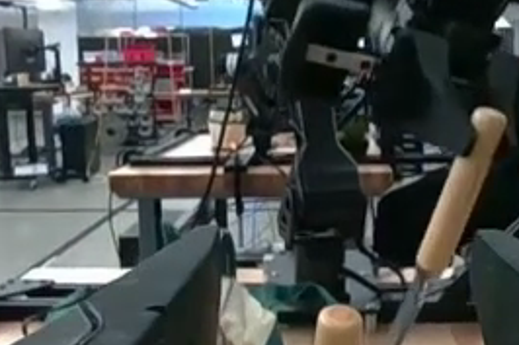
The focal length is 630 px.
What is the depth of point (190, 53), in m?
5.15
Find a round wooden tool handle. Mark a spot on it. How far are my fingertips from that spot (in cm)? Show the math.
Where the fingertips would meet: at (357, 269), depth ≈ 11.0 cm
Round wooden tool handle: at (471, 166), depth ≈ 30.6 cm
Forward = object depth - fingertip depth = 30.6 - 11.0 = 19.6 cm
Right of the fingertips ≈ 7.4 cm
Down from the fingertips ≈ -1.5 cm
Distance = sqrt(forward^2 + right^2 + down^2) = sqrt(19.6^2 + 7.4^2 + (-1.5)^2) = 21.0 cm
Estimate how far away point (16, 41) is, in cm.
517.6
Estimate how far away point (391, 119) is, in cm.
35.9
